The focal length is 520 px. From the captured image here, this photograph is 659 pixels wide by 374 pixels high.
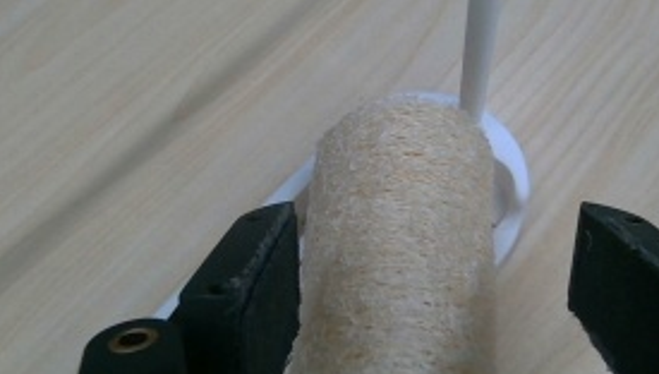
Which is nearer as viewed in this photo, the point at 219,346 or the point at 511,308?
the point at 219,346

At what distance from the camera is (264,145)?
0.627ft

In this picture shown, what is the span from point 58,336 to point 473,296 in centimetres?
13.1

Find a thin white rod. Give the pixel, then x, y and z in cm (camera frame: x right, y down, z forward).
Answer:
(482, 3), at (3.6, -4.3, 11.9)

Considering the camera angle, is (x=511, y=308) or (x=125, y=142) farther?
(x=125, y=142)

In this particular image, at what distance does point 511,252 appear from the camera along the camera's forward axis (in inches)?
6.22

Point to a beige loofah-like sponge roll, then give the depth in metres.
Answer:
(398,281), 0.111 metres

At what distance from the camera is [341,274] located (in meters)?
0.113

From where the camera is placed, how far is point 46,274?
0.181 meters

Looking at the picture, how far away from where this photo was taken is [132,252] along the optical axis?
0.179 metres

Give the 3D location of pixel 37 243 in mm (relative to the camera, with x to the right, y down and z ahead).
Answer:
(-98, 19, 187)

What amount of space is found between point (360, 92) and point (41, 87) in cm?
12.6

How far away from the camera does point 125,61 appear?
0.719ft

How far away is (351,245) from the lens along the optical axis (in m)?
0.117

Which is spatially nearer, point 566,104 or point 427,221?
point 427,221

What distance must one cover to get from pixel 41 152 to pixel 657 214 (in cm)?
21.7

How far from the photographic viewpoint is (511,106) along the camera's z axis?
0.599ft

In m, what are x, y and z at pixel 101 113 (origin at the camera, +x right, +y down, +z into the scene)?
(-0.085, -0.027, 0.209)

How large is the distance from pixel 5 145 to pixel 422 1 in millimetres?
169
